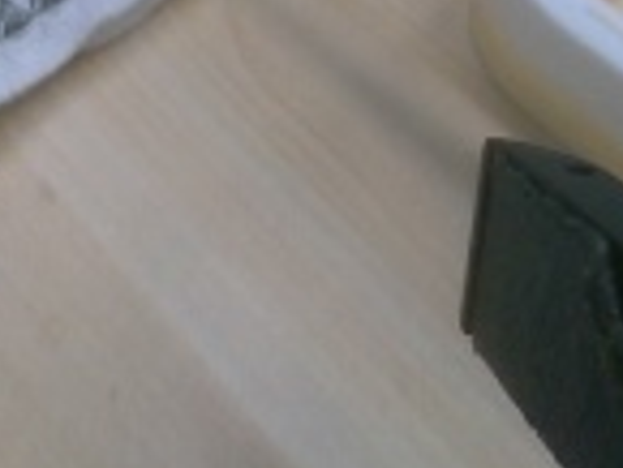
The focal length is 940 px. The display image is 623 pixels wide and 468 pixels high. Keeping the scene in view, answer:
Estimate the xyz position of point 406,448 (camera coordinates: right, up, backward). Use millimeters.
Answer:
(14, -34, -161)

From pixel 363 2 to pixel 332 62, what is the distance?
0.063 feet

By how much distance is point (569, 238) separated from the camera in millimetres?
89

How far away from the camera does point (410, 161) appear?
189 millimetres

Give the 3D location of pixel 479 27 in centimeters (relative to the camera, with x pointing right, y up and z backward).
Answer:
(3.3, 4.2, -19.7)

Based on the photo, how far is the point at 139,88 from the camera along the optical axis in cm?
18.7

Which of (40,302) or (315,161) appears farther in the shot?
(315,161)

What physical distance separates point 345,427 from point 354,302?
23 mm

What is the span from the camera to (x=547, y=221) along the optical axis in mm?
92

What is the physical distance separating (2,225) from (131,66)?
45 mm

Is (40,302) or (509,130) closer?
(40,302)

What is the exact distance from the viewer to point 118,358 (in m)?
0.160

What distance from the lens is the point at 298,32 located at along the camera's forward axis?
20.1 centimetres

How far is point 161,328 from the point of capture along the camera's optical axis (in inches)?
6.44

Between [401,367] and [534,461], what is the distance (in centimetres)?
2.5

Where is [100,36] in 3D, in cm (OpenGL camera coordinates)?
(-4.4, 4.2, -19.2)

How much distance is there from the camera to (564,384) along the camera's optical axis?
0.091 m

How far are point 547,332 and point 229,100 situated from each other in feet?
0.357

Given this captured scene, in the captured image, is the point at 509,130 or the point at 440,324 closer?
the point at 440,324

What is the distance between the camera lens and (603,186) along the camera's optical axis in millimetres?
94

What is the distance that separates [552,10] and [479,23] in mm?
19
